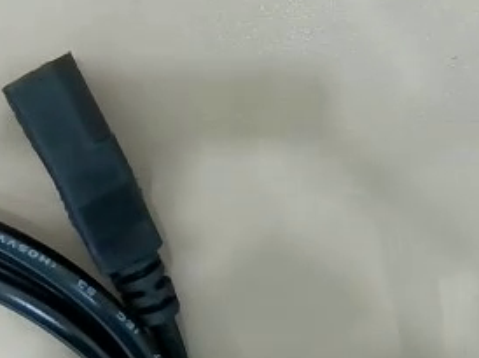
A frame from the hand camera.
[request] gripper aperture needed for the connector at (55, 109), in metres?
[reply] 0.014 m.
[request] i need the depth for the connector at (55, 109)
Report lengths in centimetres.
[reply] 11.1 cm.
